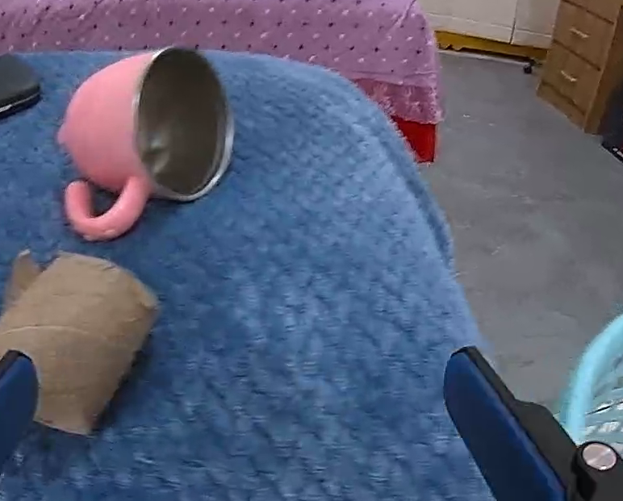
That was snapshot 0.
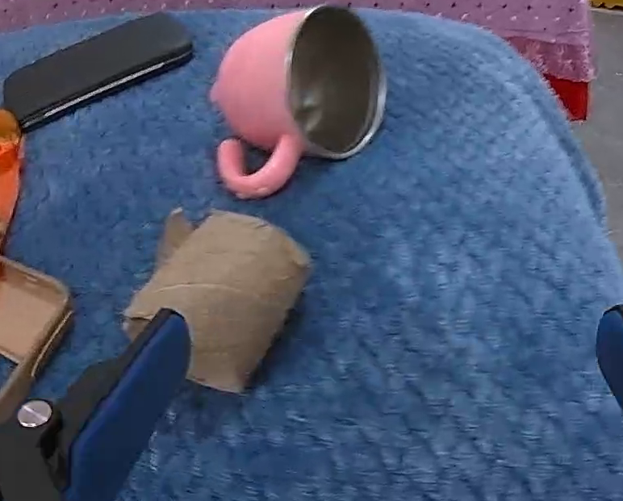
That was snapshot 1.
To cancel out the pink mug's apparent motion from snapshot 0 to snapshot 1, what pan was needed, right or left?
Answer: Right
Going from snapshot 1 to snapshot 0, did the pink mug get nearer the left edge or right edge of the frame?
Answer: Left edge
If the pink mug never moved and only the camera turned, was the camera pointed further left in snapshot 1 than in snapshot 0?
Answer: Yes
